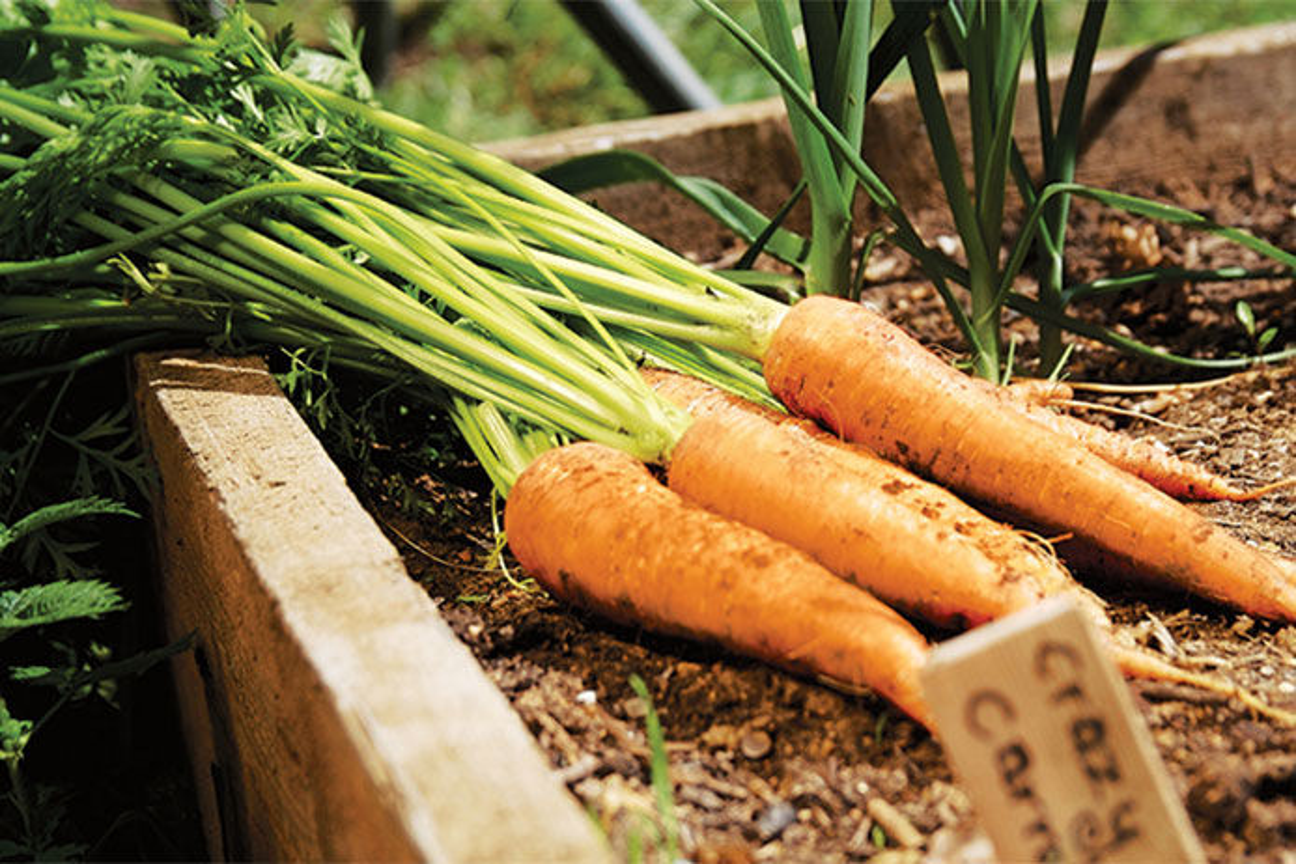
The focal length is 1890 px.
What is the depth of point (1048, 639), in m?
0.40
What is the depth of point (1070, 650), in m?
0.40
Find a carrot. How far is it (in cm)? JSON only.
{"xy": [854, 512], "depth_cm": 52.5}
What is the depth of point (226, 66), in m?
0.62
